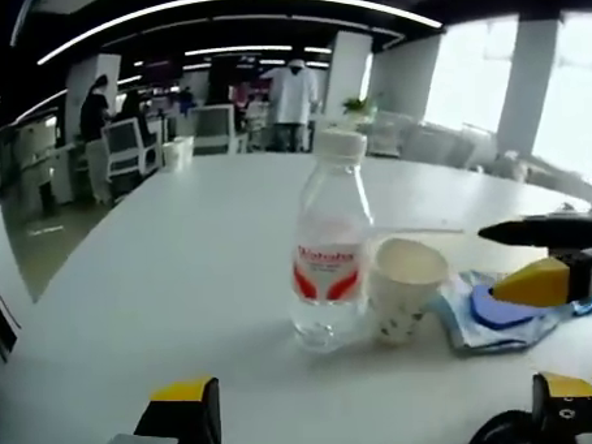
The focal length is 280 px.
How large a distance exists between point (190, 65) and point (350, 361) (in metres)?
6.113

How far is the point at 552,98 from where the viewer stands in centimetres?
157.1

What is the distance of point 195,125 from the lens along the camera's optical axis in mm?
2256

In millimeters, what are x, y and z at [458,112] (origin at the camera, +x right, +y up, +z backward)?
(2118, 1623, -3147)

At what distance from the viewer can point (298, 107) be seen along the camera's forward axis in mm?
2675

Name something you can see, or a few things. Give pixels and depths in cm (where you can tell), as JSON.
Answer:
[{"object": "white table", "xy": [159, 267], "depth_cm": 34.0}, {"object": "clear water bottle", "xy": [328, 254]}, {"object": "blue-and-white packet", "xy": [504, 310], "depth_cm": 23.7}, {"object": "white paper cup", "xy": [405, 289], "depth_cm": 18.8}]

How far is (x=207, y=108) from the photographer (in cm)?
218.3

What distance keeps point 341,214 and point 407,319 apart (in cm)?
11.1

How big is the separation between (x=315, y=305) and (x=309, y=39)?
6203 millimetres

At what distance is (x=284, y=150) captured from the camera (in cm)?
283.6

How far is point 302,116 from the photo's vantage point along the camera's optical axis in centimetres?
274.5

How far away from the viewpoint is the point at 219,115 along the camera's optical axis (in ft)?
7.313

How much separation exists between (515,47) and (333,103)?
3.712 meters

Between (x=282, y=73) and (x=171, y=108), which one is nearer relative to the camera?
(x=282, y=73)

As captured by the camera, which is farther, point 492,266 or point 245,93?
point 245,93

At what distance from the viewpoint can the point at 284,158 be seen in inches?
35.65

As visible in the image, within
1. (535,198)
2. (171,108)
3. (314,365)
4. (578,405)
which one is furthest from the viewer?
(171,108)

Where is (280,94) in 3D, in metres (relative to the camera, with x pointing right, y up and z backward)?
(-0.214, 1.239, -2.506)
